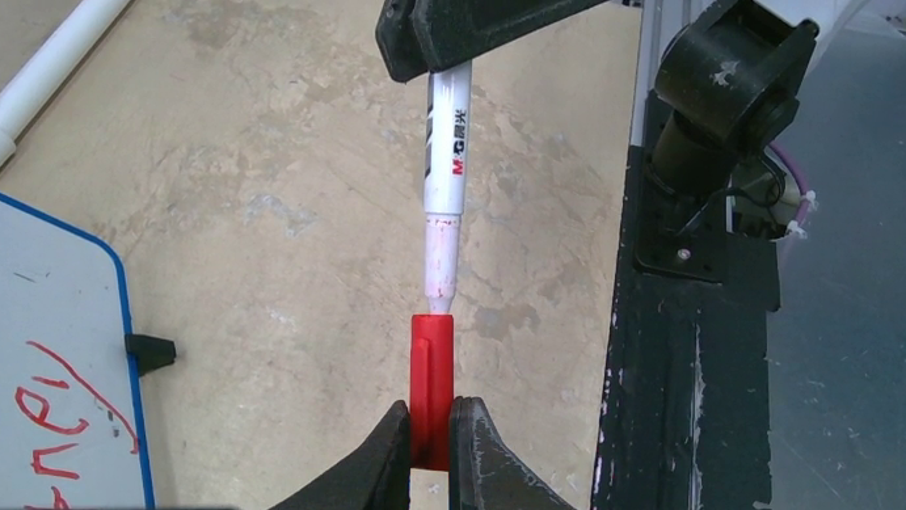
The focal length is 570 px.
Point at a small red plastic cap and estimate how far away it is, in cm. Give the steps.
Position in the image: (433, 327)
Opposite edges: (431, 315), (431, 470)
Span in the image = 470 - 315 = 155 px
True span: about 3.6 cm
Distance from the camera = focal length * true span / span in the image = 570 * 3.6 / 155 = 13.2 cm
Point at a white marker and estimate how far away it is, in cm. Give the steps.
Position in the image: (449, 84)
Opposite edges: (439, 314), (451, 69)
Span in the image = sqrt((451 - 439)^2 + (314 - 69)^2) = 245 px
True span: about 5.6 cm
Distance from the camera = focal length * true span / span in the image = 570 * 5.6 / 245 = 13.0 cm
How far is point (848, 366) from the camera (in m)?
0.40
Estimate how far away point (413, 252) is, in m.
0.43
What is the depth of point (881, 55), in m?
0.57
